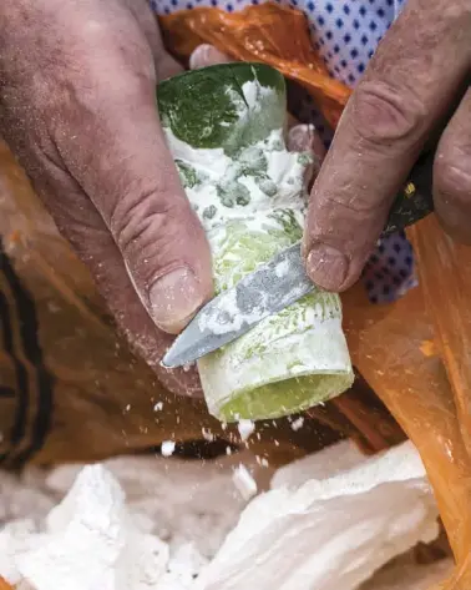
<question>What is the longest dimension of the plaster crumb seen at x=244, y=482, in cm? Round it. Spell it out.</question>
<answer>one centimetre</answer>
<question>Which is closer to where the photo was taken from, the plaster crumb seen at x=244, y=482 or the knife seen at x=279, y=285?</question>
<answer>the knife</answer>
